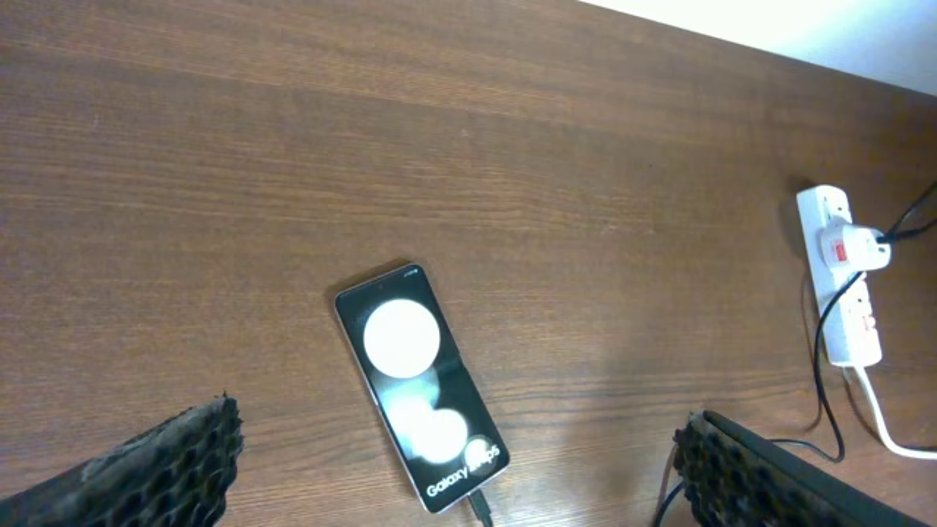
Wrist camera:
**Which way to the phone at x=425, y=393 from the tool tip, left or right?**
left

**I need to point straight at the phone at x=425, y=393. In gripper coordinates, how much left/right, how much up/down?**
left: 3.1 cm, down: 16.1 cm

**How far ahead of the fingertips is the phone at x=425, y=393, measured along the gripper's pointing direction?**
around 19.5 cm

